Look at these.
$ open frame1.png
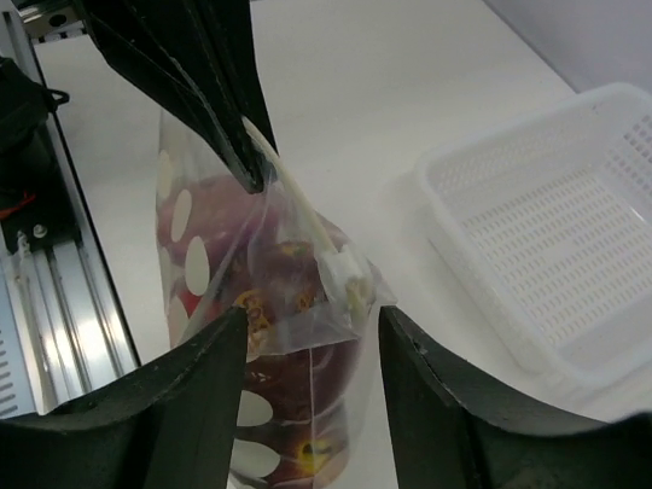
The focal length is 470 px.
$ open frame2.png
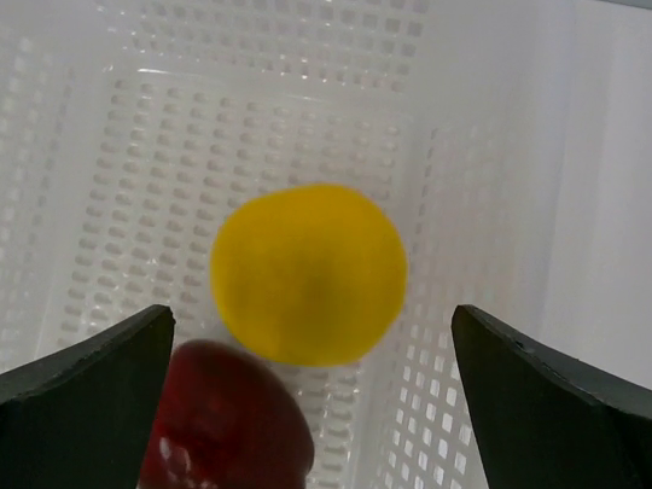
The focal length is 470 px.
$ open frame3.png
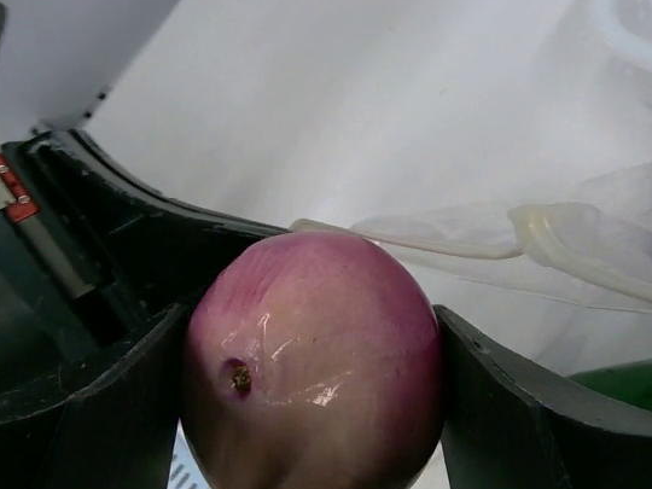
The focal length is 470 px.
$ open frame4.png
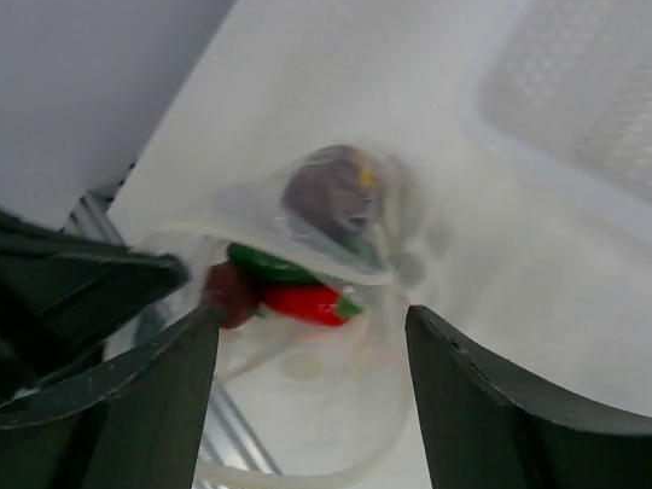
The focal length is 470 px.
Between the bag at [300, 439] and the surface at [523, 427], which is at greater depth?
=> The bag at [300, 439]
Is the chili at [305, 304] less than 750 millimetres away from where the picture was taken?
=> Yes
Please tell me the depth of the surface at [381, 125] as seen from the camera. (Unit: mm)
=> 432 millimetres
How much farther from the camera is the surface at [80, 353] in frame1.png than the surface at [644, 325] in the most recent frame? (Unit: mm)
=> 154 millimetres
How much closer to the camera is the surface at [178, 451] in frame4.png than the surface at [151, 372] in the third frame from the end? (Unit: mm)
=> 24 millimetres
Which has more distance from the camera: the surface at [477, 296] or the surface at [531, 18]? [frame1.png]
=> The surface at [531, 18]
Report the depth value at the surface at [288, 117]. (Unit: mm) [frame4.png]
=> 506 millimetres
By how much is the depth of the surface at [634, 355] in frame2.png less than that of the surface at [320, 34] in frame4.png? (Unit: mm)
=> 250 millimetres
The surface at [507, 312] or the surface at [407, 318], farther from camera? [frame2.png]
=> The surface at [407, 318]
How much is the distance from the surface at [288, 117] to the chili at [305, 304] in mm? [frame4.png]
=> 217 millimetres
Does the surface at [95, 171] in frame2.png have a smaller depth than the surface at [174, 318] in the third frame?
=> No
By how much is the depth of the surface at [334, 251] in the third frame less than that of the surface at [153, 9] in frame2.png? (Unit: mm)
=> 117 millimetres
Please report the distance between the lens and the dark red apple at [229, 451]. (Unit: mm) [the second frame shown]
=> 185 millimetres
